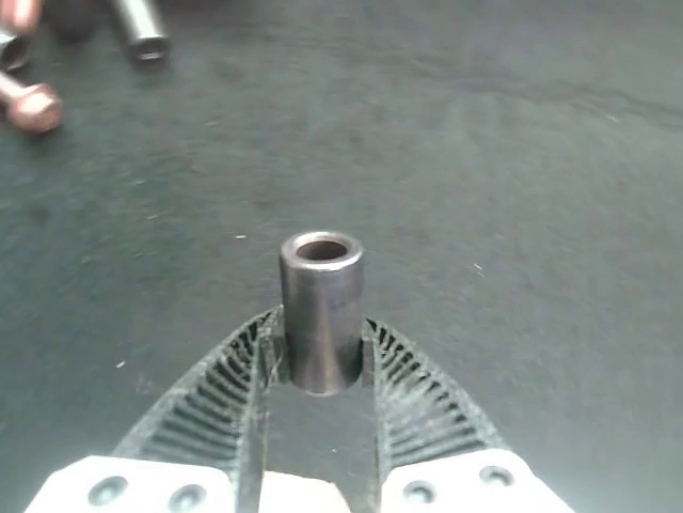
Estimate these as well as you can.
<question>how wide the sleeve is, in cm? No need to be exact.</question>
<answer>The sleeve: about 2 centimeters.</answer>
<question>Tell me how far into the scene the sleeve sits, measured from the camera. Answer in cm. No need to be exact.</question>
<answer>Close to 11 centimeters.</answer>
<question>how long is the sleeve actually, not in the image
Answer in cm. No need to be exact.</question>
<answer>Somewhere around 4 centimeters.</answer>
